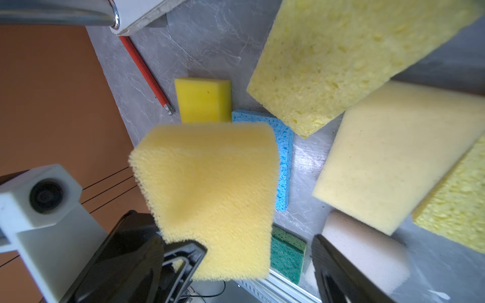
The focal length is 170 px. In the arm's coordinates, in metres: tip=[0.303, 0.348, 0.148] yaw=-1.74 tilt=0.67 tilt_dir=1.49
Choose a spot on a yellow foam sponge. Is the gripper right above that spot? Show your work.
Yellow foam sponge: pixel (206, 168)
Where the gripper would land: (244, 231)
Offset right in the picture ≈ -0.015 m
Offset up in the picture ≈ 0.043 m
Picture right, in the arm's axes = (cos(yaw), sin(yaw)) = (cos(-1.74), sin(-1.74)) = (-0.168, -0.986)
Picture up, in the arm's axes = (-sin(yaw), cos(yaw)) = (0.986, -0.168)
Move = offset right * picture right + offset up * picture up = -0.015 * (-0.168, -0.986) + 0.043 * (0.986, -0.168) = (0.045, 0.008) m
Target = tip + move = (0.303, 0.348) + (0.045, 0.008) = (0.348, 0.356) m
Length of the move = sqrt(0.045^2 + 0.008^2) = 0.046 m
Lined up (within 0.02 m)? 0.046 >= 0.02, so no
